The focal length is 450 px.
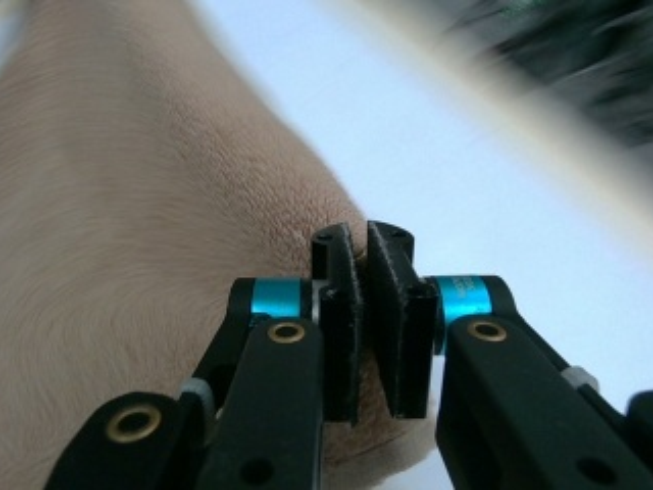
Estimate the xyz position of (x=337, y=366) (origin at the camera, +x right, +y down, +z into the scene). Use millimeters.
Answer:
(2, 23, 85)

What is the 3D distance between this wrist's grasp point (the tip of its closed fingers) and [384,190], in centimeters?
23.3

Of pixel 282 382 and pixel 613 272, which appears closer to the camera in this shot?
pixel 282 382

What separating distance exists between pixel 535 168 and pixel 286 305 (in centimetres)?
33.5

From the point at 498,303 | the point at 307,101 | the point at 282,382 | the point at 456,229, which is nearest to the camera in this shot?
the point at 282,382

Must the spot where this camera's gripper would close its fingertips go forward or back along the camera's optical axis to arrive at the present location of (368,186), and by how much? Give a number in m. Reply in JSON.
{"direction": "forward", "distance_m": 0.227}

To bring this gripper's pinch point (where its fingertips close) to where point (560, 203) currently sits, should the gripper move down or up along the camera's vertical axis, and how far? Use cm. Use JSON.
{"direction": "up", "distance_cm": 3.8}

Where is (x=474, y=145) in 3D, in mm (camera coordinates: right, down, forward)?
(121, -81, 369)

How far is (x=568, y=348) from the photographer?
0.898 ft

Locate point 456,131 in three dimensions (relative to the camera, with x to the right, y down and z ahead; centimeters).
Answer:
(10.9, -9.5, 37.7)

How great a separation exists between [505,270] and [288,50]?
297mm

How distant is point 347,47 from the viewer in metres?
0.442

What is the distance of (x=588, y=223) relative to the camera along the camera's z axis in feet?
1.082

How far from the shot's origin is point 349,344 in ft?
0.277

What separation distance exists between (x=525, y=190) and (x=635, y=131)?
47.42 inches

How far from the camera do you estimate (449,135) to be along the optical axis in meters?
0.374

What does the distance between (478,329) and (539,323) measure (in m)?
0.237

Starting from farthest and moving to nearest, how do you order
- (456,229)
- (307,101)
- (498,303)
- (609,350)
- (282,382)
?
(307,101) → (456,229) → (609,350) → (498,303) → (282,382)

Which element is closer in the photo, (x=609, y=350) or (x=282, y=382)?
(x=282, y=382)

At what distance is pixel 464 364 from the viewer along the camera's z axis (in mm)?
67

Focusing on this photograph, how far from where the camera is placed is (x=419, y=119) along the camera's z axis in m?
0.384

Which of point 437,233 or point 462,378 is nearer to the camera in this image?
point 462,378

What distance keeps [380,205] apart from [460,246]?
6.4 cm

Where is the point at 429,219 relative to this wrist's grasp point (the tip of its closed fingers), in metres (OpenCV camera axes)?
(0.069, -0.025, 0.211)

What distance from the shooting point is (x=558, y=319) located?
0.284 meters

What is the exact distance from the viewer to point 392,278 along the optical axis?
8.8 centimetres
